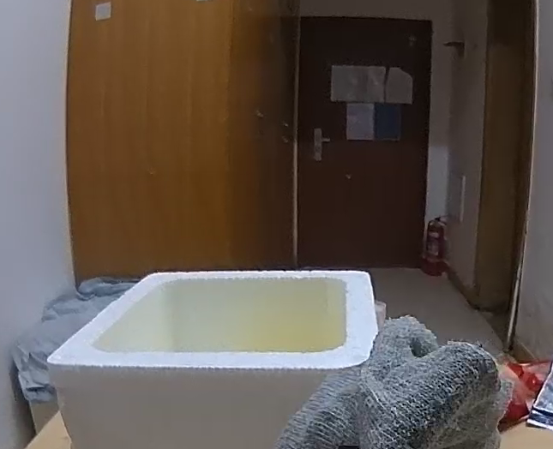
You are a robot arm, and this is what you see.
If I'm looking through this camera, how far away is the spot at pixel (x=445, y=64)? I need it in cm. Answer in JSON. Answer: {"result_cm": 396.3}
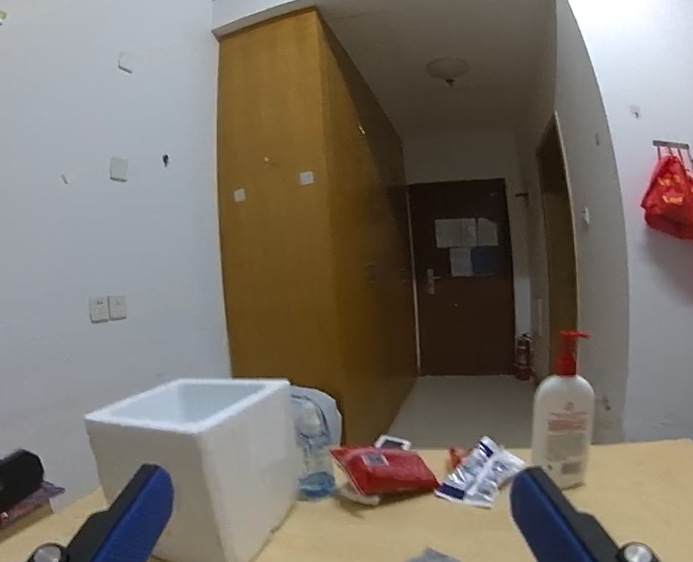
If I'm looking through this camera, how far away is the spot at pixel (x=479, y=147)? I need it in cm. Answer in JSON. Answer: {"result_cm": 402.1}
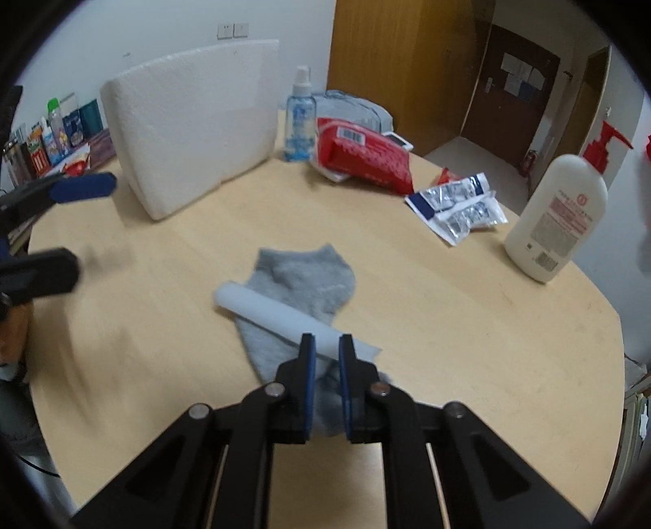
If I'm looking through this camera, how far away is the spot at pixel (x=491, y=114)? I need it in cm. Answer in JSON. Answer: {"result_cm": 238.4}
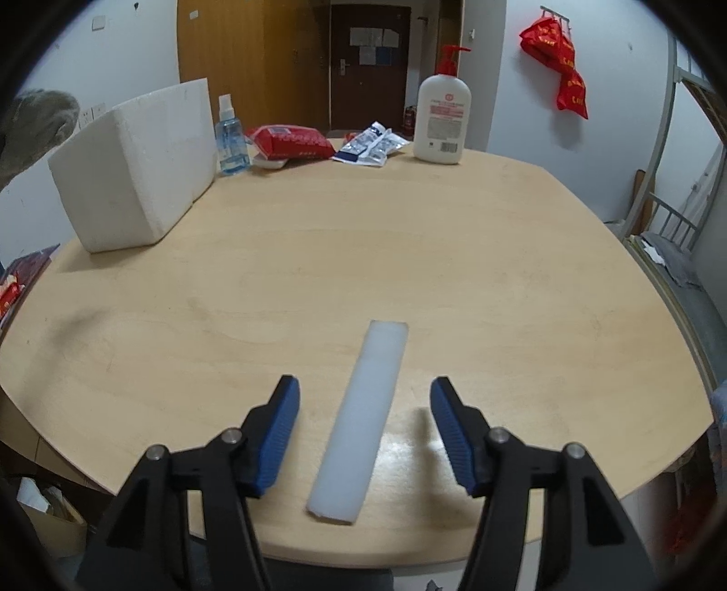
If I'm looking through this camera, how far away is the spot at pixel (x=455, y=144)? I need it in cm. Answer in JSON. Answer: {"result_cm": 35.5}
